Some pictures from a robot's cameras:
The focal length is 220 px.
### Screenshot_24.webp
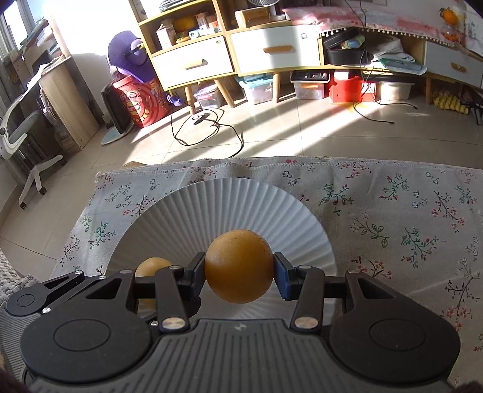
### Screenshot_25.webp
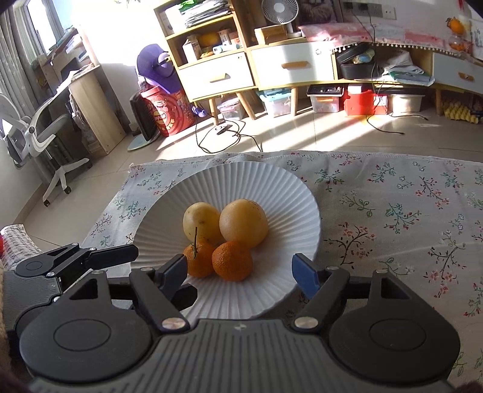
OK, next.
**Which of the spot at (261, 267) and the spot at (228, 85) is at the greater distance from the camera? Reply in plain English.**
Of the pair the spot at (261, 267) and the spot at (228, 85), the one farther out is the spot at (228, 85).

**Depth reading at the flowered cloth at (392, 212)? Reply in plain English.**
The depth of the flowered cloth at (392, 212) is 167 millimeters.

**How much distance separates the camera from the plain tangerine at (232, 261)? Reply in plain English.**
The plain tangerine at (232, 261) lies at roughly 146 millimeters from the camera.

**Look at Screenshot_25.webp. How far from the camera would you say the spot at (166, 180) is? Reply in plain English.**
In camera coordinates, the spot at (166, 180) has a depth of 289 millimeters.

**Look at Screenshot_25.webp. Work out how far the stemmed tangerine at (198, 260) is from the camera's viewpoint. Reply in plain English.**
The z-distance from the camera to the stemmed tangerine at (198, 260) is 159 millimeters.

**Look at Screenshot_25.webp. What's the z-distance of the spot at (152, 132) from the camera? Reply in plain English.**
The estimated depth of the spot at (152, 132) from the camera is 1028 millimeters.

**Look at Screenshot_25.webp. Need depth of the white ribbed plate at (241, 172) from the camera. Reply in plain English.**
The z-distance from the camera to the white ribbed plate at (241, 172) is 221 millimeters.

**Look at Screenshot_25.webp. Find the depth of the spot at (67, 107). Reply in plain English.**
The distance between the lens and the spot at (67, 107) is 930 millimeters.

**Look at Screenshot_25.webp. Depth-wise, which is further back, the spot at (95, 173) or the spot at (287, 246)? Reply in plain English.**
Between the spot at (95, 173) and the spot at (287, 246), the object deeper in the scene is the spot at (95, 173).

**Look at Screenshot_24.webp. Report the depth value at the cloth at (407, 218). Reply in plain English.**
The distance from the camera to the cloth at (407, 218) is 148 millimeters.

